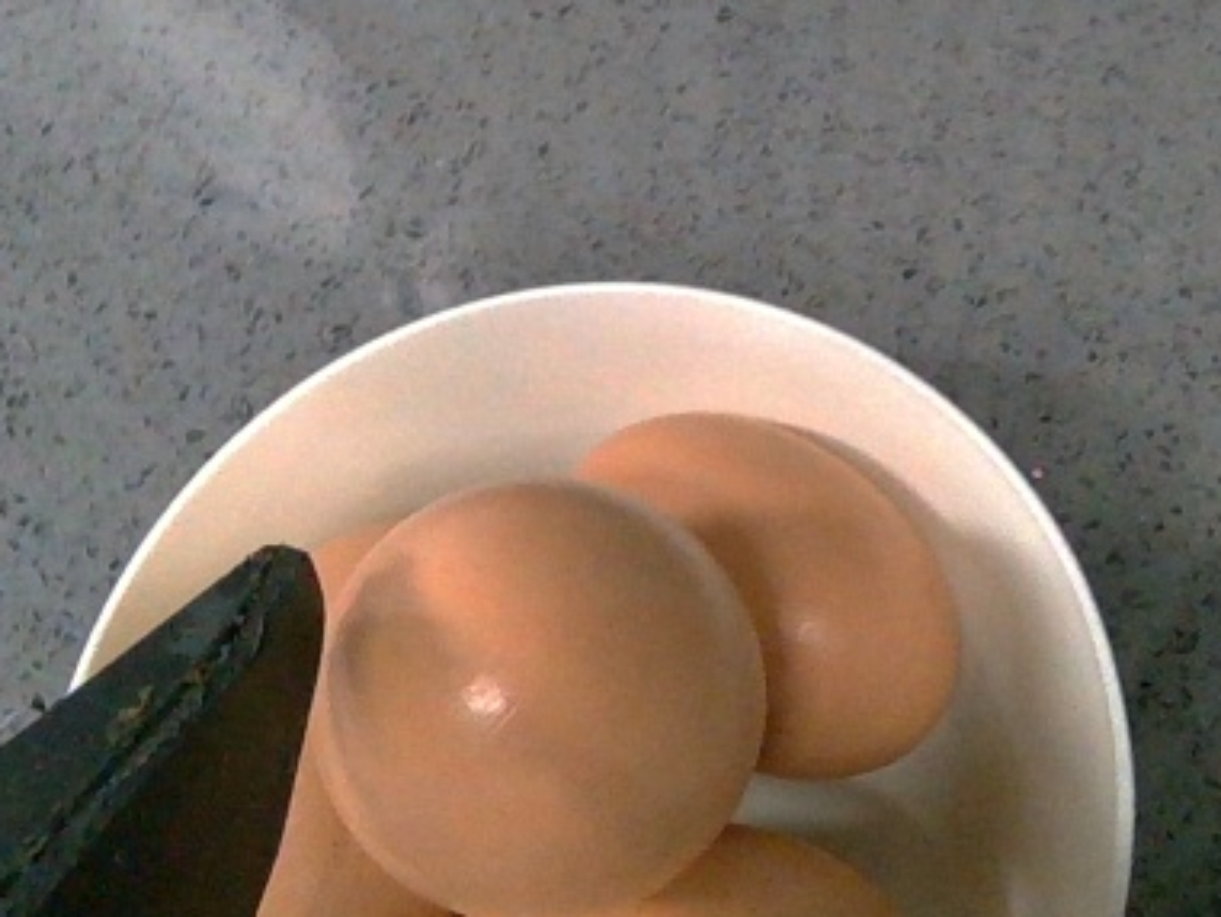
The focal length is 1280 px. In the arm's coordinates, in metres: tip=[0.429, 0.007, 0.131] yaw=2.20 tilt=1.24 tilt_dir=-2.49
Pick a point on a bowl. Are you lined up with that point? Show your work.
Bowl: at (507, 386)
Going straight down, the gripper lands at: (803, 821)
Gap right in the image ≈ -0.039 m
Gap up in the image ≈ 0.055 m
Image right, in the arm's axes = (cos(yaw), sin(yaw)) = (cos(2.20), sin(2.20)) = (-0.589, 0.808)
Image up, in the arm's axes = (-sin(yaw), cos(yaw)) = (-0.808, -0.589)
Move = gap right * image right + gap up * image up = -0.039 * (-0.589, 0.808) + 0.055 * (-0.808, -0.589) = (-0.021, -0.064) m
New position = tip + move = (0.429, 0.007) + (-0.021, -0.064) = (0.408, -0.057) m
Length of the move = sqrt((-0.021)^2 + (-0.064)^2) = 0.067 m
Lined up (within 0.02 m)? 0.067 >= 0.02, so no
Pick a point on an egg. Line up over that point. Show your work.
Egg: at (838, 572)
Going straight down, the gripper lands at: (803, 821)
Gap right in the image ≈ 0.005 m
Gap up in the image ≈ 0.027 m
Image right, in the arm's axes = (cos(yaw), sin(yaw)) = (cos(2.20), sin(2.20)) = (-0.589, 0.808)
Image up, in the arm's axes = (-sin(yaw), cos(yaw)) = (-0.808, -0.589)
Move = gap right * image right + gap up * image up = 0.005 * (-0.589, 0.808) + 0.027 * (-0.808, -0.589) = (-0.025, -0.012) m
New position = tip + move = (0.429, 0.007) + (-0.025, -0.012) = (0.404, -0.005) m
Length of the move = sqrt((-0.025)^2 + (-0.012)^2) = 0.028 m
Already lined up (within 0.02 m)? 0.028 >= 0.02, so no
